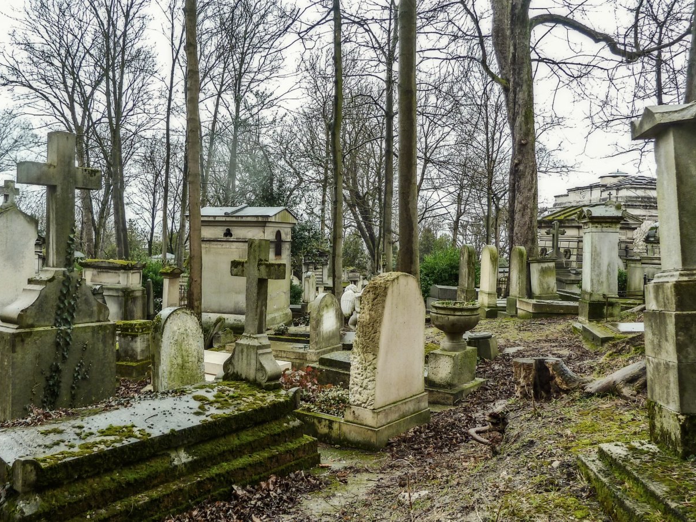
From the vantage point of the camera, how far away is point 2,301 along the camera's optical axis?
338 inches

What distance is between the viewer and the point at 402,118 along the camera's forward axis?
24.6 feet

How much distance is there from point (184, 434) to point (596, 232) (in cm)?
975

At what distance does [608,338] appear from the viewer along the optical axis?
26.4ft

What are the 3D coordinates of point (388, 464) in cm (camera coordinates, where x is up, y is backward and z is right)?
(-183, -456, 36)

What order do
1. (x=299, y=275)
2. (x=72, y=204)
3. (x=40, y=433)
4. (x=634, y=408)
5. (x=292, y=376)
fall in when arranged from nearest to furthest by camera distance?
(x=40, y=433) → (x=634, y=408) → (x=72, y=204) → (x=292, y=376) → (x=299, y=275)

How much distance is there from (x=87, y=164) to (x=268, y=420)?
21.2m

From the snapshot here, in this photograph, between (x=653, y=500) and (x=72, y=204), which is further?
(x=72, y=204)

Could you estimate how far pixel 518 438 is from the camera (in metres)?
4.10

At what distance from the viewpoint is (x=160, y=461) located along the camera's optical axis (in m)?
3.34

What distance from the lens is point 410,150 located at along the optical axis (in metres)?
7.48

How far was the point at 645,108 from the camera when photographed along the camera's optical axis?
9.58 feet

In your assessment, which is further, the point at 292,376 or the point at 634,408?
the point at 292,376

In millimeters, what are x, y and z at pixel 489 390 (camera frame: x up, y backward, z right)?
(-1752, -6966, 1907)

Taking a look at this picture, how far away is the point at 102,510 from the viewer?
2914 mm

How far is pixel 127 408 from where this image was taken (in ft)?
12.4

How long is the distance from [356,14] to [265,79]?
1054cm

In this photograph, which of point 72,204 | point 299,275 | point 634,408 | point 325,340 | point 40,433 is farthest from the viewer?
point 299,275

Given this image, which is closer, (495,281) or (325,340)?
(325,340)

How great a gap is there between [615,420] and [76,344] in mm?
4560

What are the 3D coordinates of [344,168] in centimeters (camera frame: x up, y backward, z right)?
(400, -2183, -16)

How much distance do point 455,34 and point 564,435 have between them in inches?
382

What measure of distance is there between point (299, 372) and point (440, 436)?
287cm
